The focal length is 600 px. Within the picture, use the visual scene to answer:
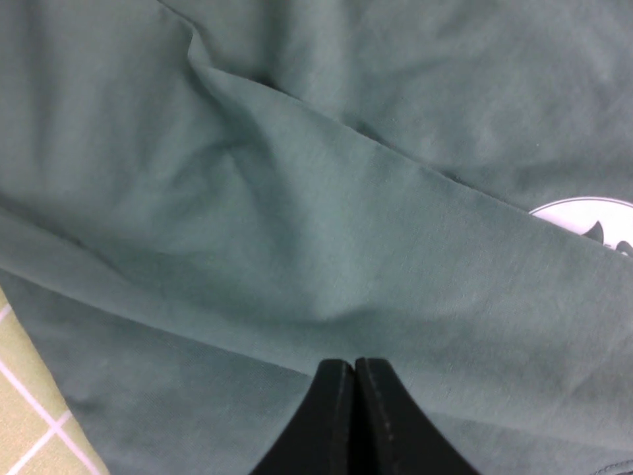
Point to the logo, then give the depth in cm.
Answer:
(625, 238), 22.0 cm

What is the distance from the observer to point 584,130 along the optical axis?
22.6 centimetres

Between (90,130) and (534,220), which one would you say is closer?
(534,220)

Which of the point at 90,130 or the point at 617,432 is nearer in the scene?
the point at 617,432

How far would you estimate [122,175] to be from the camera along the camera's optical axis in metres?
0.25

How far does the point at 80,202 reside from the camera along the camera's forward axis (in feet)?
0.84

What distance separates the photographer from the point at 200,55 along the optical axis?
0.25m

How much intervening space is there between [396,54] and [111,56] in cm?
12.2

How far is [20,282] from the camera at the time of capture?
255 mm

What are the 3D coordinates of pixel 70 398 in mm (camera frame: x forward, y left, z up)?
(246, 100, -65)

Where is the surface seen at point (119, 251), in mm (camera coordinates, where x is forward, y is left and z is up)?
(249, 81, -6)

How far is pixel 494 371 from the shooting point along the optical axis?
0.721 ft

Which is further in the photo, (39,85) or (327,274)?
(39,85)

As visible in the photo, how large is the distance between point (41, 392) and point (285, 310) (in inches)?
4.29

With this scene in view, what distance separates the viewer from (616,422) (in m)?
0.21

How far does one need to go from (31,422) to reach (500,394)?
0.19 metres

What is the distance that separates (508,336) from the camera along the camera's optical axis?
0.22 meters

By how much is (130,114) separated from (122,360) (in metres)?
0.10
